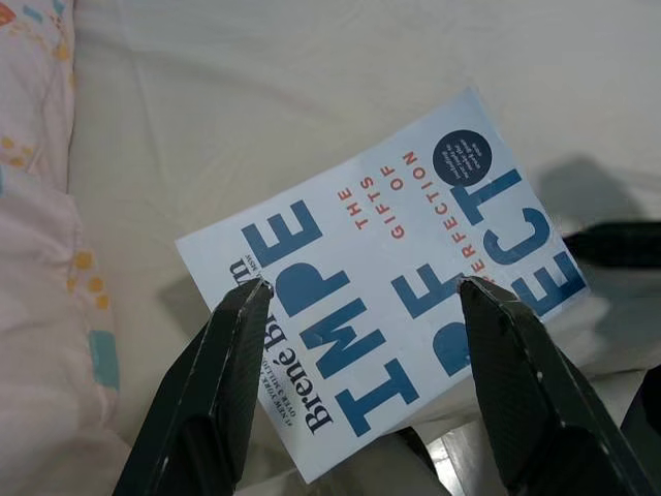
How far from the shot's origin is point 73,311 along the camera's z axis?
9.49 inches

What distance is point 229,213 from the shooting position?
0.312 m

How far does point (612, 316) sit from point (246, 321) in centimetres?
28.3

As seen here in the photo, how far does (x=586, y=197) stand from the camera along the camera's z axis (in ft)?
1.015

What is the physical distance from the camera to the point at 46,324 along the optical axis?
0.723 ft

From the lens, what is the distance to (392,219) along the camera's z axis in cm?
25.5

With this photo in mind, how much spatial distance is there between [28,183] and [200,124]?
0.484ft

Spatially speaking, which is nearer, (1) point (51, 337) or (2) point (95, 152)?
(1) point (51, 337)

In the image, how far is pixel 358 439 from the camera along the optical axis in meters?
0.230

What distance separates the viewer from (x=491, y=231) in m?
0.257

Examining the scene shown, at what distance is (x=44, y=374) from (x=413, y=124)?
0.245 m

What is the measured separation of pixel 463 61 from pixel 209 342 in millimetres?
389

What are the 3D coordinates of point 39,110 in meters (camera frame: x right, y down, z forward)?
(-0.214, -0.098, 0.300)

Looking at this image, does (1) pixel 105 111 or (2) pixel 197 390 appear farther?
(1) pixel 105 111

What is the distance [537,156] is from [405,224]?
0.487 feet

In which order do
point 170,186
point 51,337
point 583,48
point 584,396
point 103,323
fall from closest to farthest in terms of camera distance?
point 584,396, point 51,337, point 103,323, point 170,186, point 583,48

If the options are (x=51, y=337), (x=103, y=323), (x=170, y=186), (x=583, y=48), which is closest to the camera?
(x=51, y=337)

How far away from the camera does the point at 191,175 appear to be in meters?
0.333

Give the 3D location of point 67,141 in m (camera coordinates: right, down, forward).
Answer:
(-0.213, -0.083, 0.330)

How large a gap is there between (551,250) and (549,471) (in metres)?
0.213

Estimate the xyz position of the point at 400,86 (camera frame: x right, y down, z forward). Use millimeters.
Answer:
(56, -142, 372)

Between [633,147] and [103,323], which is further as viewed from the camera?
[633,147]

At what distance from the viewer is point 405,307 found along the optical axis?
246 mm
